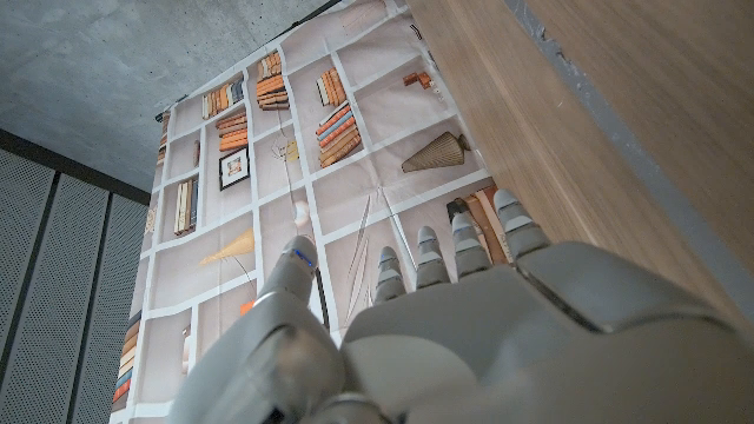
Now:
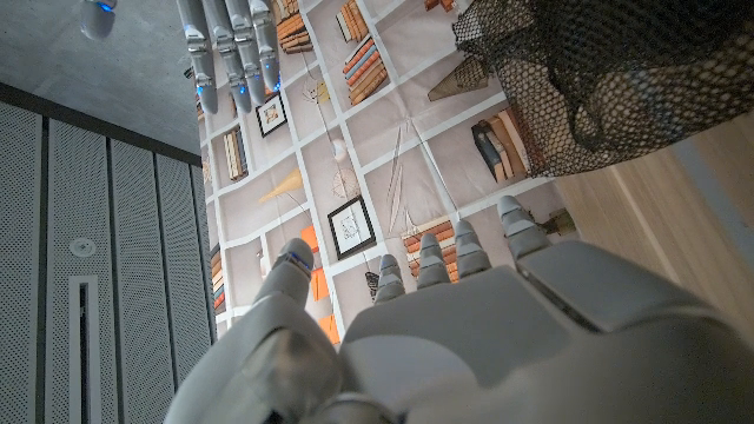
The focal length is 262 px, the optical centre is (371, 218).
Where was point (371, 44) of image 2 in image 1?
[348, 110]
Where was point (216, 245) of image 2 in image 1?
[137, 313]
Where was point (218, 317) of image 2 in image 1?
[113, 416]
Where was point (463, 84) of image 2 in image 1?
[439, 158]
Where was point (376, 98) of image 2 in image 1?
[347, 163]
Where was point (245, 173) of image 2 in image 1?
[192, 228]
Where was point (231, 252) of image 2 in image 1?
[153, 325]
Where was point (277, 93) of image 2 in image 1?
[245, 146]
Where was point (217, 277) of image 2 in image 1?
[127, 357]
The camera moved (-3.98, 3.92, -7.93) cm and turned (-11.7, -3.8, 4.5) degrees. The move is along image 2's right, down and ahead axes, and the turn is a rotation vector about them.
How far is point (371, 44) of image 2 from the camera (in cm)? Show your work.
Same point in image 1: (348, 110)
Lens distortion: small, but non-square pixels can throw off triangulation
Estimated depth ≈ 65.5 cm
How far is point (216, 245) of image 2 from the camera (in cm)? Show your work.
Same point in image 1: (137, 313)
Lens distortion: small, but non-square pixels can throw off triangulation
Estimated depth ≈ 74.5 cm
